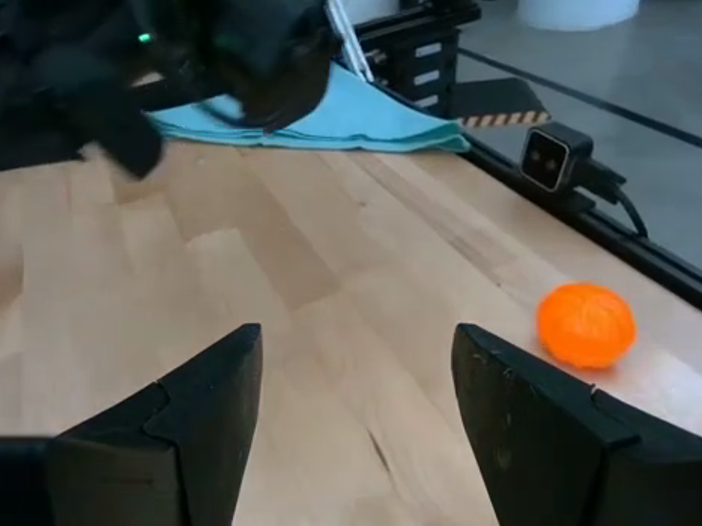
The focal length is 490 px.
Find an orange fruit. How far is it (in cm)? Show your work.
Location: (587, 322)
Opposite edges: (587, 283), (587, 367)
Size in the image = 367 - 283 = 84 px
Actual size ≈ 4.9 cm
Depth = focal length × actual size / size in the image = 490 × 4.9 / 84 = 28.6 cm
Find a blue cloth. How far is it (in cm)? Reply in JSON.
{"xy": [360, 119], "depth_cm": 55.3}
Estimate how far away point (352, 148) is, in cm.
52.0
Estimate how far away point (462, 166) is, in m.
0.475
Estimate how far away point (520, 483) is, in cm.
7.6
